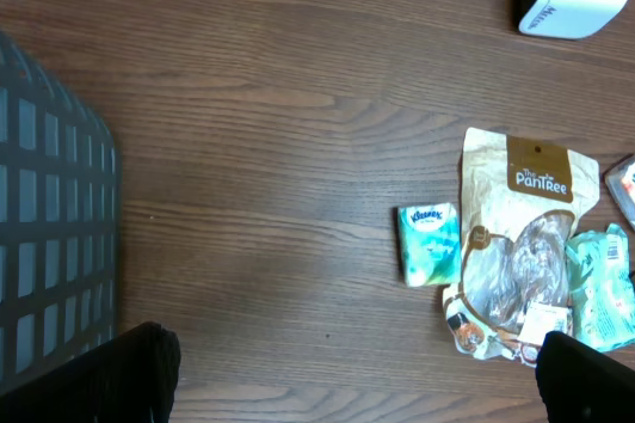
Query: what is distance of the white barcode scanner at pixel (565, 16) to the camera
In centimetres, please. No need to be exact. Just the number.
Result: 38
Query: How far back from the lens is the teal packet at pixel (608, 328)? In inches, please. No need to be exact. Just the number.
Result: 15
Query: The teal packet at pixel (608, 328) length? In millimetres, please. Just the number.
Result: 119
